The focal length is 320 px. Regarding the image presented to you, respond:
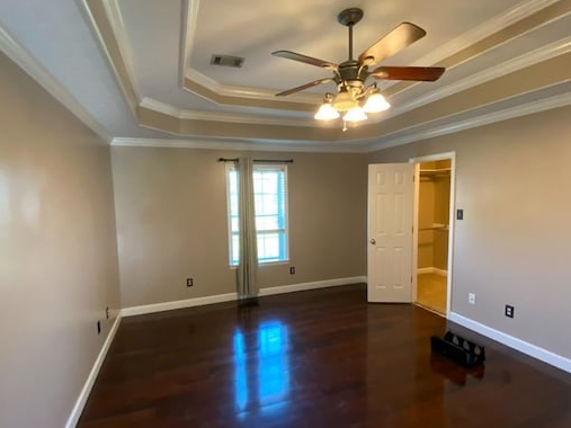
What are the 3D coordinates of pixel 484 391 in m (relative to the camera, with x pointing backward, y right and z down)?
(-2.60, 1.58, 1.41)

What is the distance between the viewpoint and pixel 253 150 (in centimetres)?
481

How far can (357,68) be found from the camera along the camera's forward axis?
2.16m

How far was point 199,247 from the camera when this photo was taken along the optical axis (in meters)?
4.59

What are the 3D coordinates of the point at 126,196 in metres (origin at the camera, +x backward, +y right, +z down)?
(-4.15, -2.07, -0.23)

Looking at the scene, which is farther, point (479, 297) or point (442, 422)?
point (479, 297)

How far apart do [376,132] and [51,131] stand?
12.1ft

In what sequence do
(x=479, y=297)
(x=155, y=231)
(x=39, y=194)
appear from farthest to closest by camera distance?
(x=155, y=231)
(x=479, y=297)
(x=39, y=194)

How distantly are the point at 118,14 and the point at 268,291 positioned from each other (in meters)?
4.06

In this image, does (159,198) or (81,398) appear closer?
(81,398)

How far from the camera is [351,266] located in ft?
18.6

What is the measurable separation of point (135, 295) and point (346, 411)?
3.15 m

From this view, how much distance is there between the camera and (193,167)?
14.7ft

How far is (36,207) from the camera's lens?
1.82 metres

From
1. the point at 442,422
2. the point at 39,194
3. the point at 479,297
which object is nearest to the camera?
the point at 39,194

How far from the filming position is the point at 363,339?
351 centimetres

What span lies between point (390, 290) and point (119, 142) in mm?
4165

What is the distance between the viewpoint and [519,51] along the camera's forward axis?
246cm

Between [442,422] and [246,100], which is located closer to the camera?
[442,422]

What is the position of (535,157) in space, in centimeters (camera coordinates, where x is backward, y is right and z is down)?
(-308, 233, -53)

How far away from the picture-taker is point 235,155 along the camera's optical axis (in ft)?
15.3

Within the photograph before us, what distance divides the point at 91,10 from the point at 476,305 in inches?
167

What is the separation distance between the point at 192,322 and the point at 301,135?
2.88 metres
